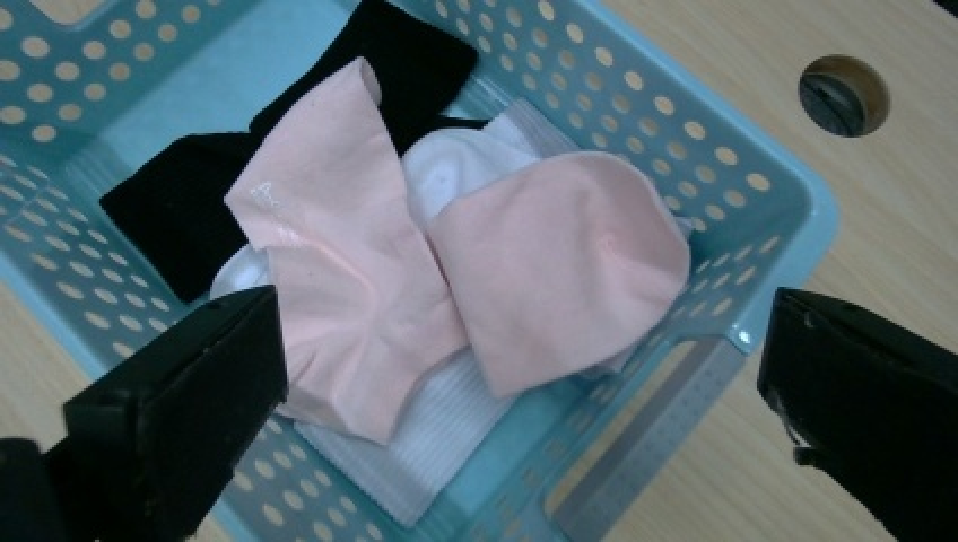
the pink socks at 453,260 grip opening: 0.092 m
the basket at 780,193 camera range: 0.175 m
